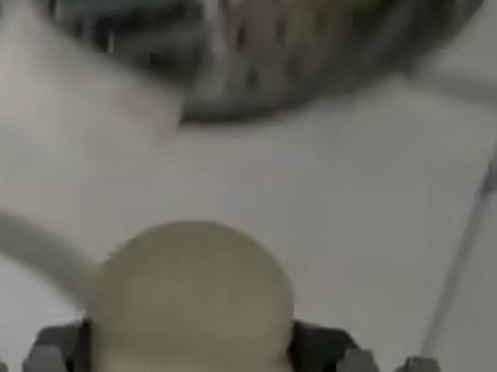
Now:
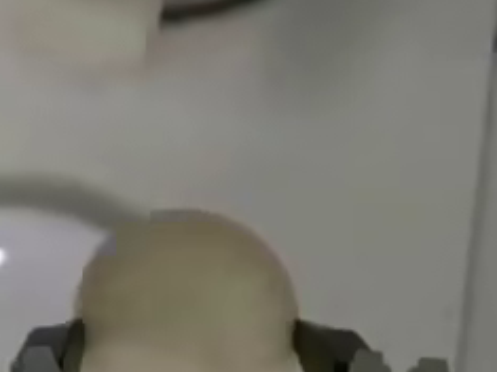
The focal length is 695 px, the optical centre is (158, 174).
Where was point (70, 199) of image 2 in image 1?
[28, 253]
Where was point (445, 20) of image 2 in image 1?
[440, 164]
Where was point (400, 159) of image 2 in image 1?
[361, 290]
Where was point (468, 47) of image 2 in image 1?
[454, 196]
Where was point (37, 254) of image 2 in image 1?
out of view
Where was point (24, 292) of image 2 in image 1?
out of view
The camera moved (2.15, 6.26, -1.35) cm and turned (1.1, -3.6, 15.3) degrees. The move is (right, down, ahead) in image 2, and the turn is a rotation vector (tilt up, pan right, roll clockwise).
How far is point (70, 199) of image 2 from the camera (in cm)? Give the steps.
Same point in image 1: (28, 253)
Lens distortion: small
Without the rotation = (28, 253) rotated by (-1.1, 3.6, -15.3) degrees = (99, 291)
Shift in y = 291 - 199 = 92 px
Pixels from centre = 291 - 174 = 117 px
Depth = (focal length * move down - pixels from centre * move ahead) / shift = (695 * 6.26 - 117 * (-1.35)) / 92 = (4350.7 - (-157.95)) / 92 = 4508.65 / 92 = 49.0 cm
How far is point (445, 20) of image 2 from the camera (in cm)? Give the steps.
Same point in image 1: (440, 164)
Lens distortion: small
Without the rotation = (440, 164) rotated by (-1.1, 3.6, -15.3) degrees = (480, 95)
Shift in y = 95 - 20 = 75 px
Pixels from centre = 95 - 174 = -79 px
Depth = (focal length * move down - pixels from centre * move ahead) / shift = (695 * 6.26 - (-79) * (-1.35)) / 75 = (4350.7 - 106.65) / 75 = 4244.05 / 75 = 56.6 cm
